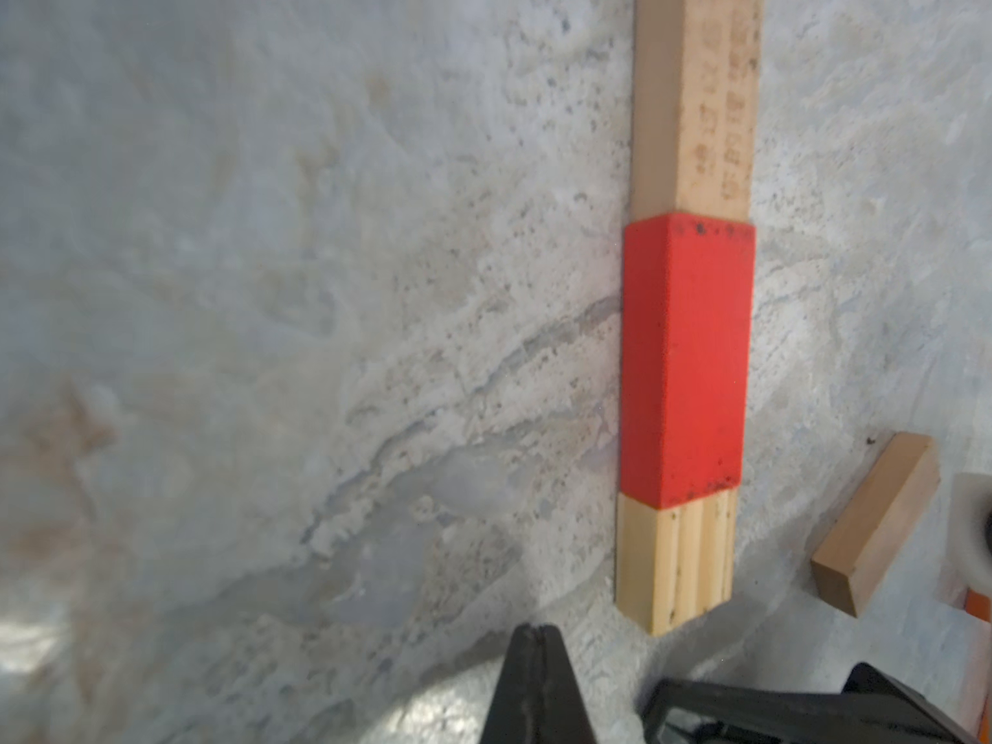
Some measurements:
Operator: what is distance of the red block seen at (684, 355) to the camera
Roughly is fine.
Robot: 4 in
Operator: What's the end-to-end length of the brown wooden block seen at (875, 530)? Roughly is fine.
Robot: 3 in
Operator: which of the short grooved wooden block seen at (673, 565) and the brown wooden block seen at (875, 530) does the camera see from farther away
Robot: the brown wooden block
